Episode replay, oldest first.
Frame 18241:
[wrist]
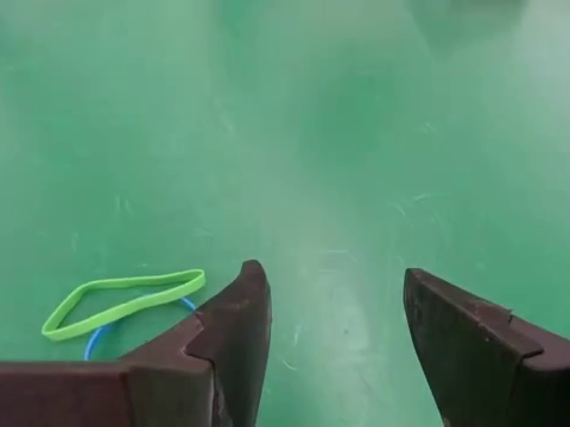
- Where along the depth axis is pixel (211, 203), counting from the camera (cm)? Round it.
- ~24cm
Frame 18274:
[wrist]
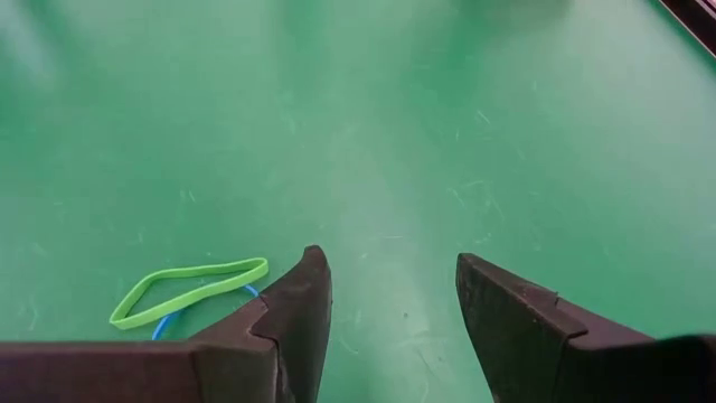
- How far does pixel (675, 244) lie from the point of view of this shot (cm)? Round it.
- ~24cm
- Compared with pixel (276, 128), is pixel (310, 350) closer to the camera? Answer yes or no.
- yes
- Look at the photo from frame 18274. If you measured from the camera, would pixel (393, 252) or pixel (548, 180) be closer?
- pixel (393, 252)
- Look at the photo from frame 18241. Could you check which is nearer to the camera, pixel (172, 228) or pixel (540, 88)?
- pixel (172, 228)
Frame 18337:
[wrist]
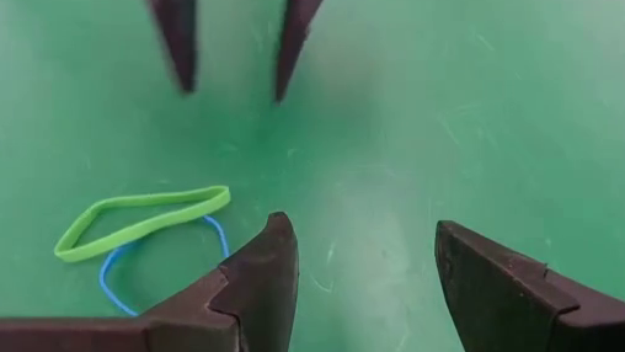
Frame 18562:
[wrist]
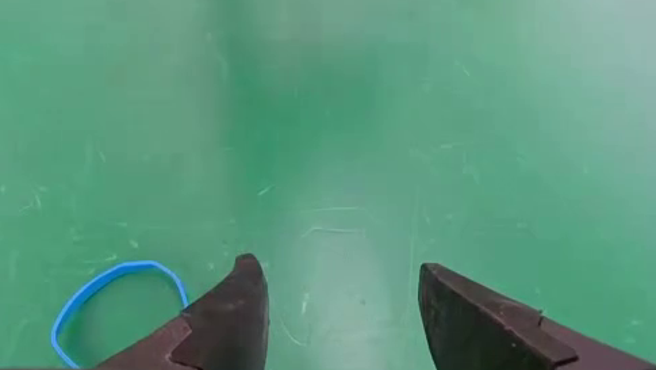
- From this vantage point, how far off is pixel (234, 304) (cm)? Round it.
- ~8cm
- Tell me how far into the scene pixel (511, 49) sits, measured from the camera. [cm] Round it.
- ~30cm
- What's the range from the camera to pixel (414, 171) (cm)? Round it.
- ~24cm
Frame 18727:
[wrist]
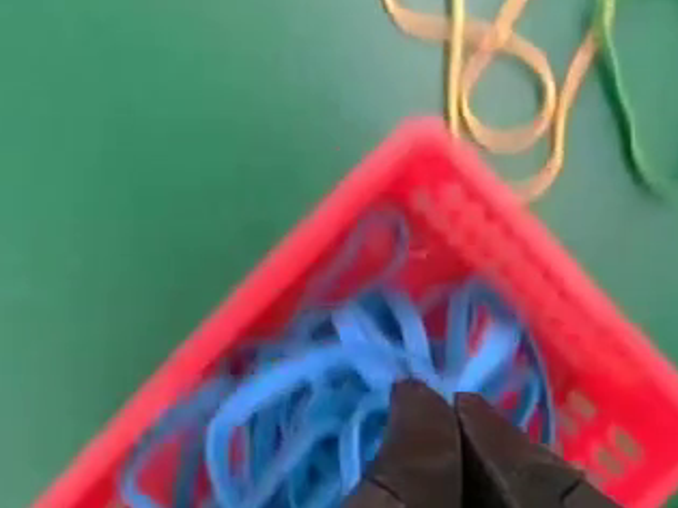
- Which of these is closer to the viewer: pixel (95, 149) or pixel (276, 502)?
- pixel (276, 502)
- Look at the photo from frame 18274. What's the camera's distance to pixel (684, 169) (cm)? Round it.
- ~27cm
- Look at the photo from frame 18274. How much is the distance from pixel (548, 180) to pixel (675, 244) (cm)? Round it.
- ~9cm
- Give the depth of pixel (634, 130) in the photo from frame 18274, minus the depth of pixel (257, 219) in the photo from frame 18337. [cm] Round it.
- 9cm
